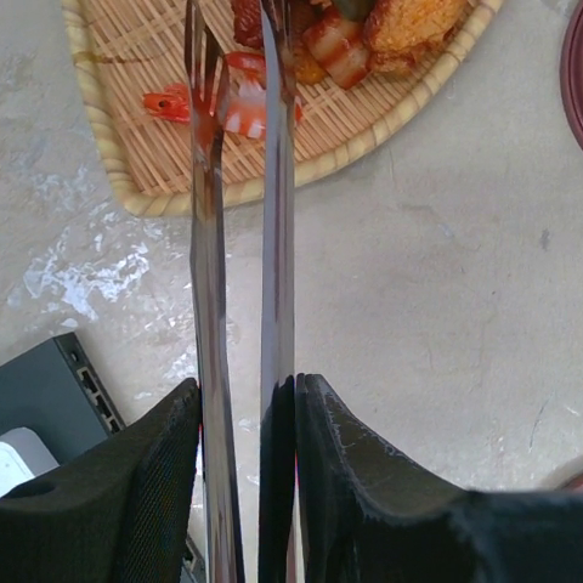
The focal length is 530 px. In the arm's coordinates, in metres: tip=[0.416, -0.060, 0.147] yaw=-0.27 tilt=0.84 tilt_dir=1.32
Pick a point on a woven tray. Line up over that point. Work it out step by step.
Woven tray: pixel (123, 30)
Where the gripper would land: (273, 340)
Offset right in the image ≈ -0.073 m
Offset up in the image ≈ 0.151 m
Image right, in the arm's axes = (cos(yaw), sin(yaw)) = (cos(-0.27), sin(-0.27)) = (0.964, -0.267)
Image up, in the arm's axes = (-sin(yaw), cos(yaw)) = (0.267, 0.964)
Move = offset right × image right + offset up × image up = -0.073 × (0.964, -0.267) + 0.151 × (0.267, 0.964) = (-0.030, 0.165) m
Target = tip + move = (0.416, -0.060) + (-0.030, 0.165) = (0.386, 0.105) m
Length of the move = √((-0.030)² + 0.165²) = 0.168 m
Already lined up (within 0.02 m)? 0.168 ≥ 0.02, so no
